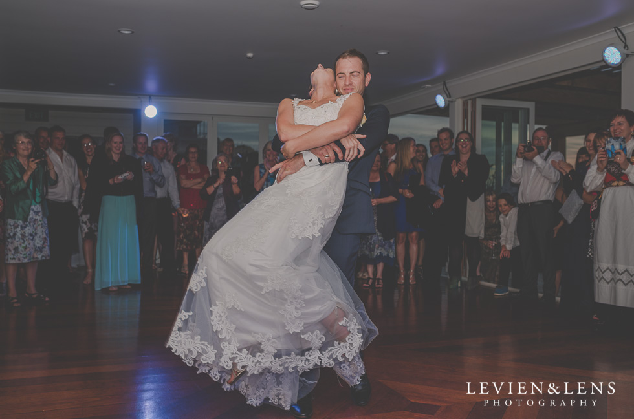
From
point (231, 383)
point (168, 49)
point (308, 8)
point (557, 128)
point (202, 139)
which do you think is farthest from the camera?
point (557, 128)

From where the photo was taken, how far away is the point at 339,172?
2215 millimetres

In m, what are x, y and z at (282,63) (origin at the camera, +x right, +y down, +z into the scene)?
(-0.39, -1.67, 6.36)

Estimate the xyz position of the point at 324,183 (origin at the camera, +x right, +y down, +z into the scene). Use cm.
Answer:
(3, -10, 217)

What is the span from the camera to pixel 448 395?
2.51 metres

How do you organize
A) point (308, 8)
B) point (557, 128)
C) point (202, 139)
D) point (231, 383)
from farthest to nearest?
point (557, 128), point (202, 139), point (308, 8), point (231, 383)

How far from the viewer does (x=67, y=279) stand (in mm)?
6234

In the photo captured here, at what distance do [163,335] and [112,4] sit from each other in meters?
2.63

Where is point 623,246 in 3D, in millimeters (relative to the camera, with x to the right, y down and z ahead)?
(2154, 257, 3930)

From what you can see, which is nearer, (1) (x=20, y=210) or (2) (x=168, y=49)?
(1) (x=20, y=210)

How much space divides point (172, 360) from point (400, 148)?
3900 millimetres

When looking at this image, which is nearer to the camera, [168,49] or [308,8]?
[308,8]

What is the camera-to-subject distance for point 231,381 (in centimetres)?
209

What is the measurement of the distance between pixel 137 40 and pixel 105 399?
399cm

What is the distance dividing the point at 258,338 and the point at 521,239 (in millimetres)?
3963

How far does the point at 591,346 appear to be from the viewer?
3.47 meters

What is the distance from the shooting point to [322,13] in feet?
15.1

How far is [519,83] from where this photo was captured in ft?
19.9

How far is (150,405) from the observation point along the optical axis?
92.3 inches

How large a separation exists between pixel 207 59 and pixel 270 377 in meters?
4.76

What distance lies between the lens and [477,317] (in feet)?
14.3

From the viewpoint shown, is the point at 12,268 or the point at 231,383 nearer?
the point at 231,383

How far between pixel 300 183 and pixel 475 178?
13.4 ft
